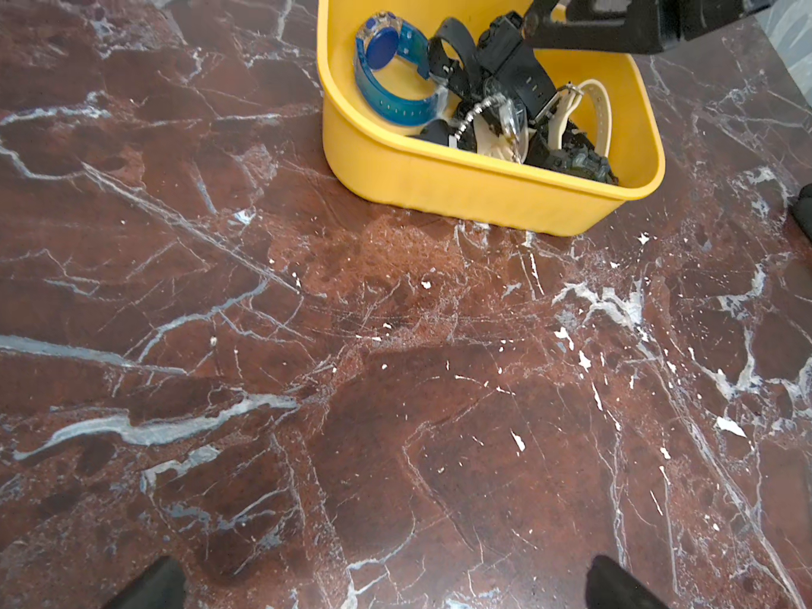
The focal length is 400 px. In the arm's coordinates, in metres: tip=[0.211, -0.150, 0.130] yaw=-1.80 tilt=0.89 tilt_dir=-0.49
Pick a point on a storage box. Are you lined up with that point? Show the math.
Storage box: at (405, 171)
Where the gripper would land if lowered vertically: (318, 551)
Offset right in the image ≈ 0.033 m
Offset up in the image ≈ 0.196 m
Image right, in the arm's axes = (cos(yaw), sin(yaw)) = (cos(-1.80), sin(-1.80)) = (-0.227, -0.974)
Image up, in the arm's axes = (-sin(yaw), cos(yaw)) = (0.974, -0.227)
Move = offset right · image right + offset up · image up = 0.033 · (-0.227, -0.974) + 0.196 · (0.974, -0.227) = (0.183, -0.077) m
Goal = tip + move = (0.211, -0.150) + (0.183, -0.077) = (0.394, -0.227) m
Length of the move = √(0.183² + (-0.077)²) = 0.199 m
Lined up (within 0.02 m)? 0.199 ≥ 0.02, so no
